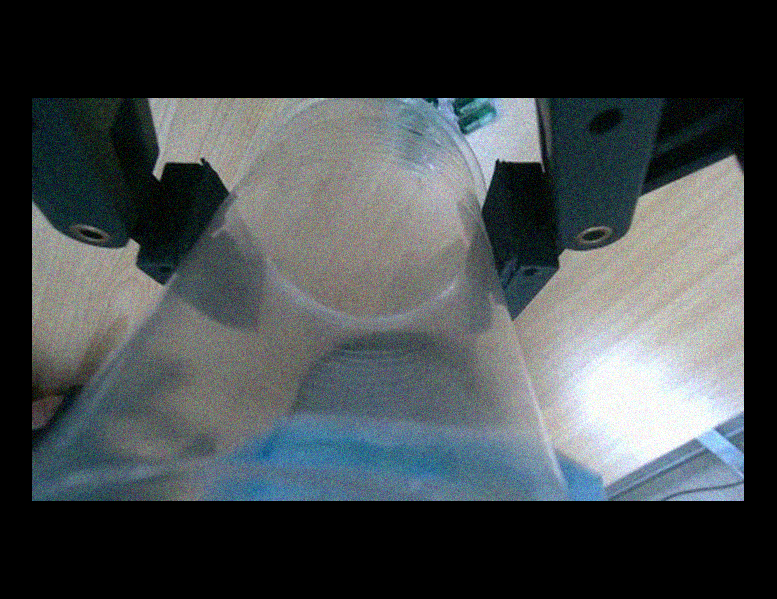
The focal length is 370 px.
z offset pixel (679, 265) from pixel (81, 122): 21 cm.
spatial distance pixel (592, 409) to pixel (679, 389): 8 cm.
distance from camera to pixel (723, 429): 129 cm.
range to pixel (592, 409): 34 cm.
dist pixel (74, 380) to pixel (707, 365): 55 cm.
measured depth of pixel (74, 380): 32 cm.
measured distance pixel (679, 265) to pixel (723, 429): 150 cm.
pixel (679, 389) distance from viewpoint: 32 cm.
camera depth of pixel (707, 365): 31 cm.
